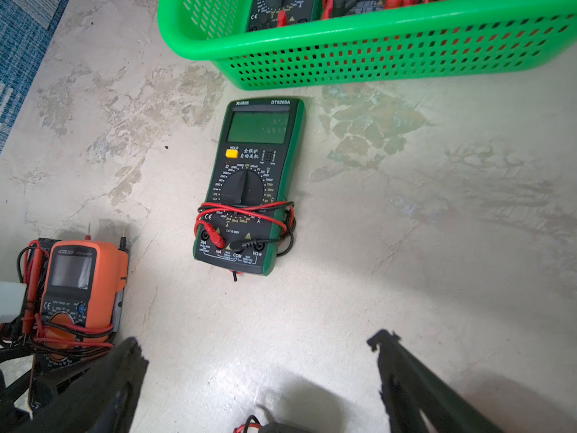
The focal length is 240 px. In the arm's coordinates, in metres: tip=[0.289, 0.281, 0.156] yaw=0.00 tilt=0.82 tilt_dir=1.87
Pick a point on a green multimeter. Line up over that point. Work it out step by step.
Green multimeter: at (250, 188)
Where the gripper would land: (305, 322)
Gap right in the image ≈ -0.042 m
Gap up in the image ≈ 0.114 m
Image right, in the arm's axes = (cos(yaw), sin(yaw)) = (cos(0.00), sin(0.00)) = (1.000, 0.000)
Image up, in the arm's axes = (-sin(yaw), cos(yaw)) = (0.000, 1.000)
Move = gap right * image right + gap up * image up = -0.042 * (1.000, 0.000) + 0.114 * (0.000, 1.000) = (-0.042, 0.114) m
New position = tip + move = (0.289, 0.281) + (-0.042, 0.114) = (0.247, 0.395) m
Distance to move = sqrt((-0.042)^2 + 0.114^2) = 0.121 m
Lined up before moving (within 0.02 m)? 0.121 >= 0.02, so no
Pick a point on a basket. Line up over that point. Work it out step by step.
Basket: at (366, 36)
Where the gripper would land: (305, 322)
Gap right in the image ≈ 0.063 m
Gap up in the image ≈ 0.182 m
Image right, in the arm's axes = (cos(yaw), sin(yaw)) = (cos(0.00), sin(0.00)) = (1.000, 0.000)
Image up, in the arm's axes = (-sin(yaw), cos(yaw)) = (0.000, 1.000)
Move = gap right * image right + gap up * image up = 0.063 * (1.000, 0.000) + 0.182 * (0.000, 1.000) = (0.063, 0.182) m
New position = tip + move = (0.289, 0.281) + (0.063, 0.182) = (0.352, 0.463) m
Distance to move = sqrt(0.063^2 + 0.182^2) = 0.193 m
Lined up before moving (within 0.02 m)? 0.193 >= 0.02, so no
